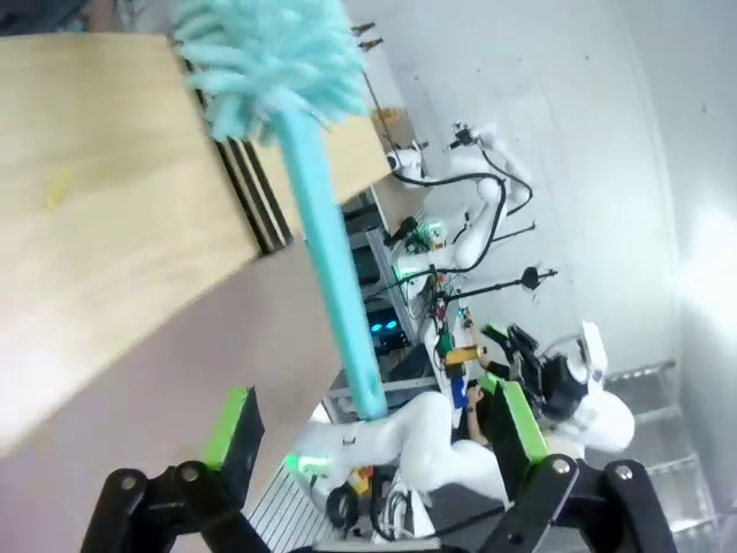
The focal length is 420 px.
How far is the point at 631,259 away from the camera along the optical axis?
10.032ft

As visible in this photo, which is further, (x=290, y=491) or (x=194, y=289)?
(x=290, y=491)

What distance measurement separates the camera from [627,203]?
9.475 feet

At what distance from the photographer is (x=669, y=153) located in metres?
2.468

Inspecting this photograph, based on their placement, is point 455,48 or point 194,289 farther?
point 455,48

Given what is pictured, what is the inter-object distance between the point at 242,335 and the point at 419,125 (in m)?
2.982

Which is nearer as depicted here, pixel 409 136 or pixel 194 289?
pixel 194 289

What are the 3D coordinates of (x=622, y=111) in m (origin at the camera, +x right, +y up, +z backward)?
(1.946, 1.322, -2.612)

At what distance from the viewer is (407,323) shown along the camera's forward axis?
209.3 cm

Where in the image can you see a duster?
(327, 229)

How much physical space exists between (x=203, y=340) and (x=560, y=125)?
3132 millimetres

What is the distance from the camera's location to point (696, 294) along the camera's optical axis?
8.245ft

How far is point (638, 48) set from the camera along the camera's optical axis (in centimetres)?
233.2

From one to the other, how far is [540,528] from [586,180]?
11.372 feet

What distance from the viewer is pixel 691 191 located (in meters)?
2.272

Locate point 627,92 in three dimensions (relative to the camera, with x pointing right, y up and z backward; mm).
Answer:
(1972, 1457, -2536)

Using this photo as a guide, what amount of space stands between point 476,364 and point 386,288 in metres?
0.808

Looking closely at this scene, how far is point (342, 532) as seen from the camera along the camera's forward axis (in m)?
1.092
